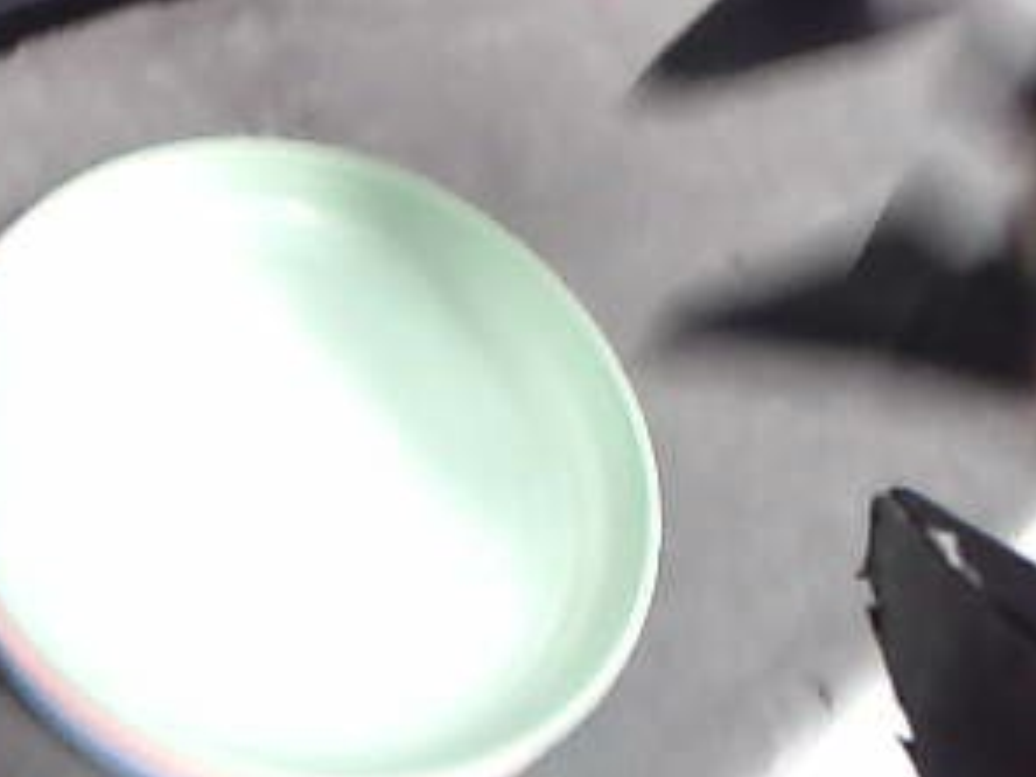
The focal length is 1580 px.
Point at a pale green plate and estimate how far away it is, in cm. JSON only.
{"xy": [292, 460], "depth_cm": 47.5}
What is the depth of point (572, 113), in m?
0.618
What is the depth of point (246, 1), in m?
0.604
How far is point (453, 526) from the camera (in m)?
0.473
